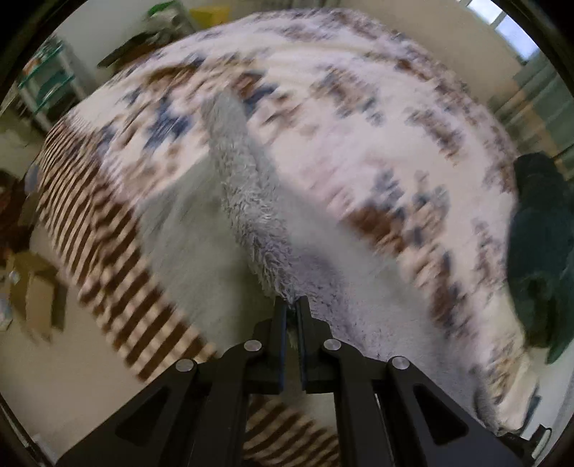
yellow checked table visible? no
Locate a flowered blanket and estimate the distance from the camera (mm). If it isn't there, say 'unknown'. (x=359, y=108), 419 mm
